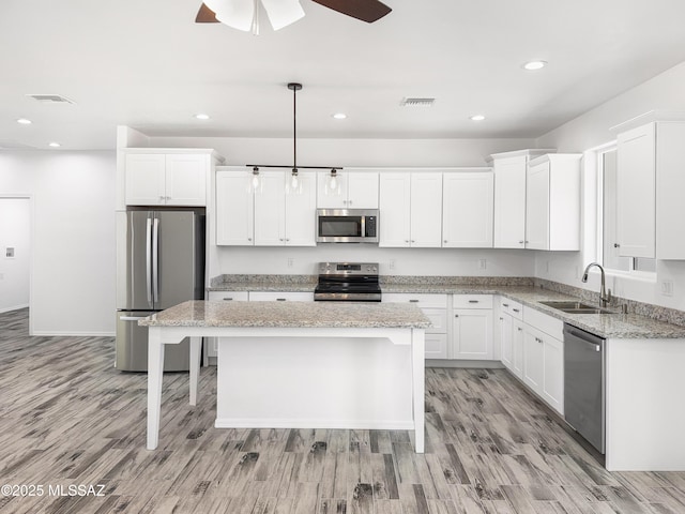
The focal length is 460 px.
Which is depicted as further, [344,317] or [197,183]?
[197,183]

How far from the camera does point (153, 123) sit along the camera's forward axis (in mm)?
4910

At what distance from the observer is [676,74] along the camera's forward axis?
3.06 meters

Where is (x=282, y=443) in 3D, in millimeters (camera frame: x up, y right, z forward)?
(-1271, -412, 3131)

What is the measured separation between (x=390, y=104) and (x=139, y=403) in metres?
3.38

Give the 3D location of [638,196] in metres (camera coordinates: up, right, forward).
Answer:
(0.38, 1.87, 2.91)

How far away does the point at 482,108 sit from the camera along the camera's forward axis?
4.22 metres

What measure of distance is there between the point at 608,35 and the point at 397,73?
132 centimetres

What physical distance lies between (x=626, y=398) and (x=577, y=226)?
1985 mm

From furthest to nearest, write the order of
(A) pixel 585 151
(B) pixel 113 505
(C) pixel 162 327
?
(A) pixel 585 151 > (C) pixel 162 327 > (B) pixel 113 505

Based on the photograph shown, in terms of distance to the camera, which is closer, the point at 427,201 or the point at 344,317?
the point at 344,317

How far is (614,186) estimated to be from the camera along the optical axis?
402 centimetres

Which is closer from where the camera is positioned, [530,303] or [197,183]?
[530,303]

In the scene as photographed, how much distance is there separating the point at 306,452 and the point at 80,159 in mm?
5513

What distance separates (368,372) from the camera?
3.31 m

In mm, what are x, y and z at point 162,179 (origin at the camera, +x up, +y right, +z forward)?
(843, -1959, 4996)

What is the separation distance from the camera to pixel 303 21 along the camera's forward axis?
257 cm

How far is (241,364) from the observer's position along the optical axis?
3340 mm

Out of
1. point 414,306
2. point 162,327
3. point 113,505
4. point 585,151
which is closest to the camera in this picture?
point 113,505

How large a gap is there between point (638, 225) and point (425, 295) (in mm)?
2385

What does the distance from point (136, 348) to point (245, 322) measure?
255 centimetres

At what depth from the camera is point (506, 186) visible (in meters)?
5.02

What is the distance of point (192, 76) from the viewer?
3.43m
